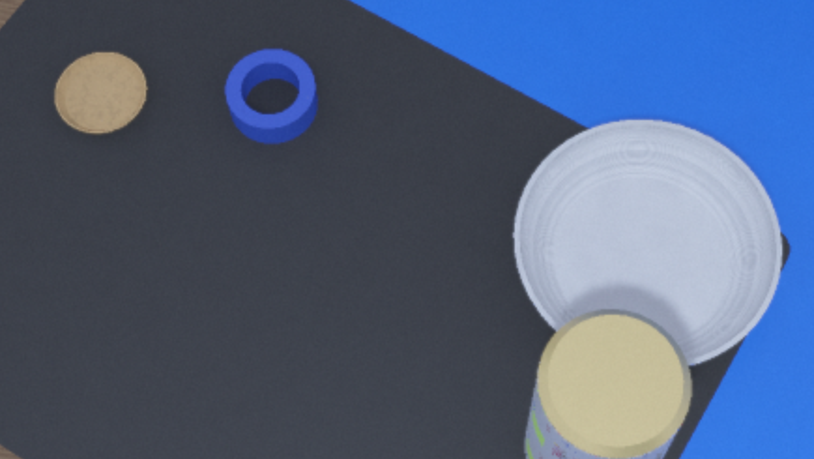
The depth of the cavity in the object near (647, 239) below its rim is 2.6 centimeters.
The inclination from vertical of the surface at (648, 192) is 90 degrees.
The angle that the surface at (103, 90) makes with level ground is 0 degrees.
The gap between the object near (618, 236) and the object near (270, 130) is 12.7 centimeters.
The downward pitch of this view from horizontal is 68 degrees.
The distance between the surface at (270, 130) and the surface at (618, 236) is 19.5 centimeters.
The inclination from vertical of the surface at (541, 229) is 45 degrees.
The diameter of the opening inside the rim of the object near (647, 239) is 13.2 centimeters.
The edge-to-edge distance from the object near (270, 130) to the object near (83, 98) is 4.5 centimeters.
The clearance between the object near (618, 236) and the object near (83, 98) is 21.6 centimeters.
